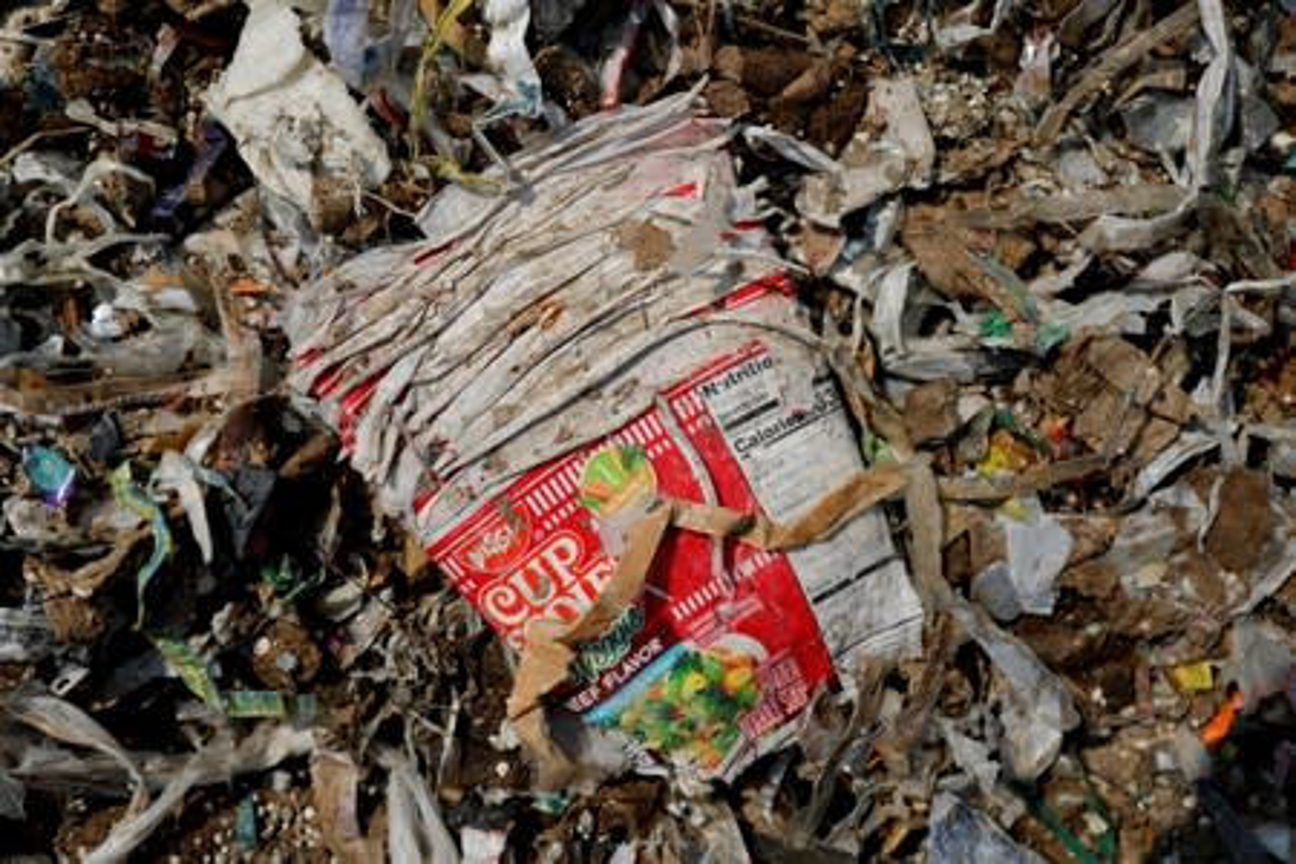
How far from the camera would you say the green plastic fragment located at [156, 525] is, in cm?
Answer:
Around 65.6 cm
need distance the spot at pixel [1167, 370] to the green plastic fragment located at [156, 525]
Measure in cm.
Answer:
Around 31.3 cm
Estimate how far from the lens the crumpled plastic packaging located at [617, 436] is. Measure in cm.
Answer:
Around 64.9 cm
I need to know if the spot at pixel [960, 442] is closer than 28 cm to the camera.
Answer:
No
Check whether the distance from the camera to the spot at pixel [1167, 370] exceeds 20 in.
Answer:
Yes
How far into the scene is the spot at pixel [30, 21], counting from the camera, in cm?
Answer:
Around 69.2 cm
